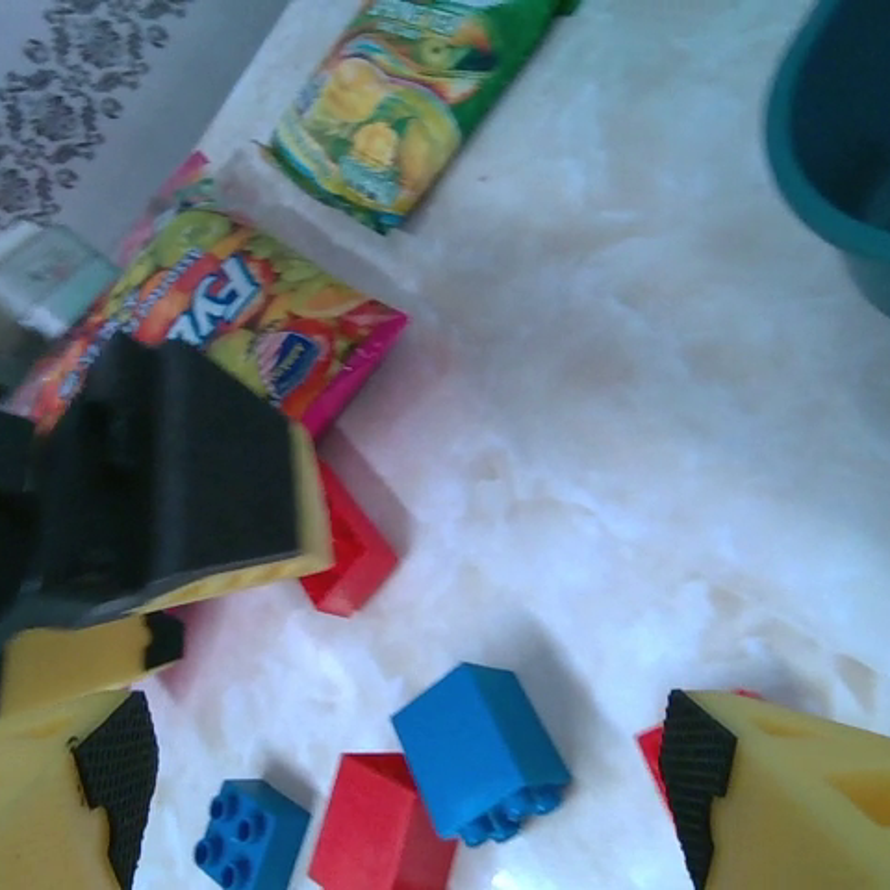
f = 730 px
Input: Is the separation between the blue brick at (481, 750) and the tool tip below 20 centimetres?
Output: Yes
